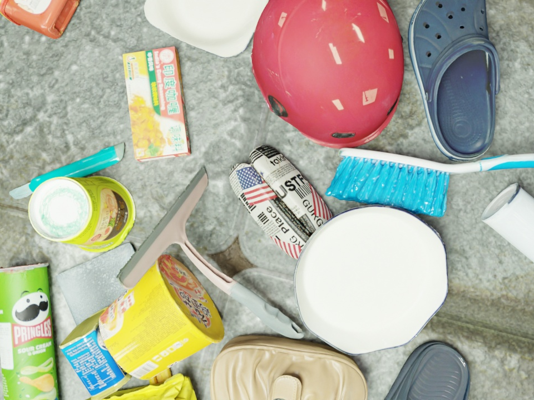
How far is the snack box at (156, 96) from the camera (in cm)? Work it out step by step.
Edges: (147, 50), (162, 158)
Physical span ≈ 15.8 cm
Span in the image = √((162 - 147)² + (158 - 50)²) = 109 px
Focal length ≈ 510 px
Distance = focal length × physical span / span in the image = 510 × 15.8 / 109 = 73.9 cm
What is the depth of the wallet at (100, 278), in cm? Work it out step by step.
Edges: (58, 284), (135, 249)
Physical span ≈ 12.1 cm
Span in the image = √((135 - 58)² + (284 - 249)²) = 85 px
Distance = focal length × physical span / span in the image = 510 × 12.1 / 85 = 72.6 cm
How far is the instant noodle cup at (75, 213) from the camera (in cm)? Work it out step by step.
Edges: (28, 213), (135, 213)
Physical span ≈ 14.3 cm
Span in the image = 135 - 28 = 107 px
Distance = focal length × physical span / span in the image = 510 × 14.3 / 107 = 68.2 cm
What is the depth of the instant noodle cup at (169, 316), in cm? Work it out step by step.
Edges: (108, 351), (204, 287)
Physical span ≈ 15.0 cm
Span in the image = √((204 - 108)² + (351 - 287)²) = 115 px
Distance = focal length × physical span / span in the image = 510 × 15.0 / 115 = 66.5 cm
